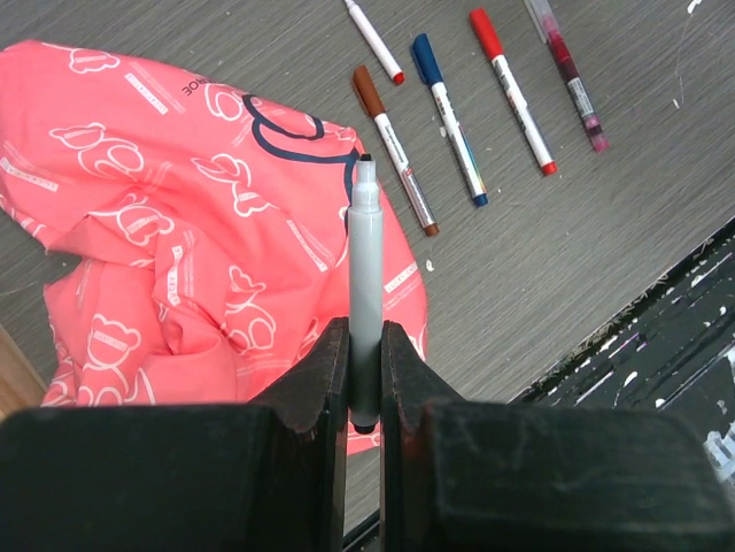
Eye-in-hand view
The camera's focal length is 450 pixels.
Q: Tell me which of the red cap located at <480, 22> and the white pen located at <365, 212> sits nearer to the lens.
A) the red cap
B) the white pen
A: B) the white pen
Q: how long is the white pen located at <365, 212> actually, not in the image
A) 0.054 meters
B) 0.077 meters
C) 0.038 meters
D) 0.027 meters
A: B) 0.077 meters
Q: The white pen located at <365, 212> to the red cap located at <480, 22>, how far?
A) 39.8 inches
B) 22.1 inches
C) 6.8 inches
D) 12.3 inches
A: D) 12.3 inches
